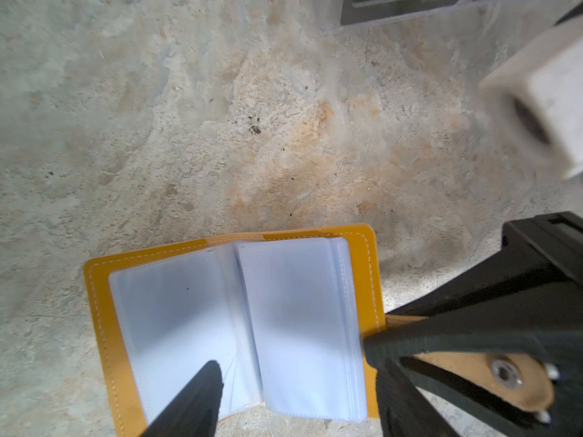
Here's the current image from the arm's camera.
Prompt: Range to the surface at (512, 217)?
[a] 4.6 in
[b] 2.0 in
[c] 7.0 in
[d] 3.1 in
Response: [c]

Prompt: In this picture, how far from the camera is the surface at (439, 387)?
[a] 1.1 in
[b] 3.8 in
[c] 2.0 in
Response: [b]

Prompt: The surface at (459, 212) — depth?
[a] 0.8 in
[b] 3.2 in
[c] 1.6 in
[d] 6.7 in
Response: [d]

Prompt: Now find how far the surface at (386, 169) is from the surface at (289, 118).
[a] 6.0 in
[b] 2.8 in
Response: [b]

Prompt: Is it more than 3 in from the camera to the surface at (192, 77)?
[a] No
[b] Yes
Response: [b]

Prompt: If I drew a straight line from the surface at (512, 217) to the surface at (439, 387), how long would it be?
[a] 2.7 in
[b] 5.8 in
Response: [b]

